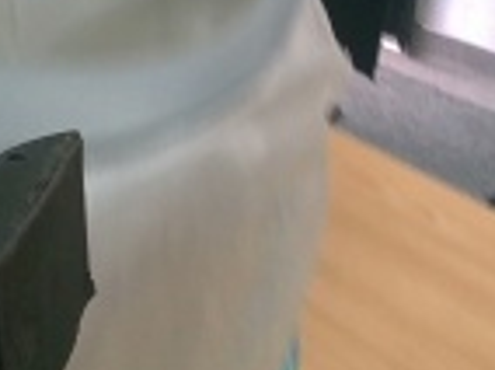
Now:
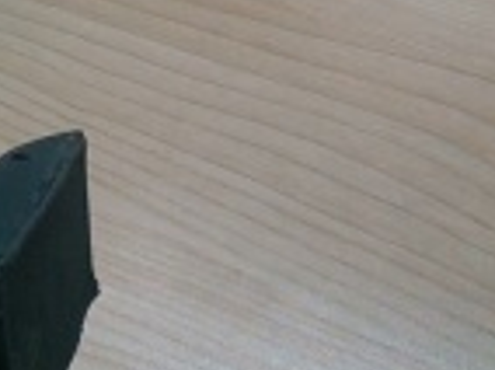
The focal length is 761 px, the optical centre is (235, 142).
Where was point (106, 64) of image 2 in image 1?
out of view
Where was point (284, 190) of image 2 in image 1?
out of view
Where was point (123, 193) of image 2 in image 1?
out of view
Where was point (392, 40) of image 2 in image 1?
out of view
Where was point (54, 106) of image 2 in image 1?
out of view
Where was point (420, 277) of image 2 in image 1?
out of view
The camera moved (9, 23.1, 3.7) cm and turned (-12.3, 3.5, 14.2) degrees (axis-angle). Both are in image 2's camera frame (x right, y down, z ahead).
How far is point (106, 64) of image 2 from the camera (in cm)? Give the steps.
Match in image 1: out of view, so can't triangulate
Depth: about 24.2 cm
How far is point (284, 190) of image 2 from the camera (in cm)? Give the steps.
Match in image 1: out of view, so can't triangulate
Depth: about 19.5 cm
